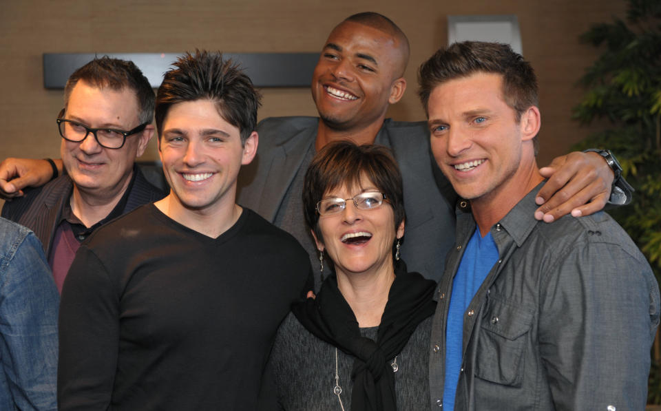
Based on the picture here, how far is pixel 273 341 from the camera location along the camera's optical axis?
2.08 metres

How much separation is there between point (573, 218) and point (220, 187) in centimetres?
103

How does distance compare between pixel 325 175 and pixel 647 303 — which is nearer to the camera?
pixel 647 303

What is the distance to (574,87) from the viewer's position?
4262 mm

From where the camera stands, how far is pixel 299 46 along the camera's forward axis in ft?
13.4

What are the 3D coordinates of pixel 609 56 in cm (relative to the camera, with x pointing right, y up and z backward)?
(174, 93, -402)

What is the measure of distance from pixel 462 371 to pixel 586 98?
2770mm

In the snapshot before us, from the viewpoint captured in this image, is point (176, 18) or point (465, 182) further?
point (176, 18)

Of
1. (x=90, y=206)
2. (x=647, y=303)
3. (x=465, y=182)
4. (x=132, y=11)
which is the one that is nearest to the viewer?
(x=647, y=303)

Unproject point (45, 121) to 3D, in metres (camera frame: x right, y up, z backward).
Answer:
(-1.74, 0.51, -3.92)

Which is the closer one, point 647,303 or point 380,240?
point 647,303

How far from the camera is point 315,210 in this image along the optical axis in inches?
88.2

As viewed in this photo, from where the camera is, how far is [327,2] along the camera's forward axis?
4090mm

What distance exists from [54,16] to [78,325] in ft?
8.91

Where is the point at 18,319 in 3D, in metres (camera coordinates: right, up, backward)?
(-0.84, -0.30, -1.72)

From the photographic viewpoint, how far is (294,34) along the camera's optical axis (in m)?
4.08

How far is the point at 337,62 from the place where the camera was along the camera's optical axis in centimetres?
289

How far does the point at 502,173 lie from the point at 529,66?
0.36 meters

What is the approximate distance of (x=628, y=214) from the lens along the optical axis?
12.9 feet

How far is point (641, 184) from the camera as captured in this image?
390cm

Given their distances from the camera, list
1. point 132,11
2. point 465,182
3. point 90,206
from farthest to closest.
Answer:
point 132,11 > point 90,206 > point 465,182

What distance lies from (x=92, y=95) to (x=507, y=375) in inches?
69.5

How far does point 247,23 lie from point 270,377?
2.62 metres
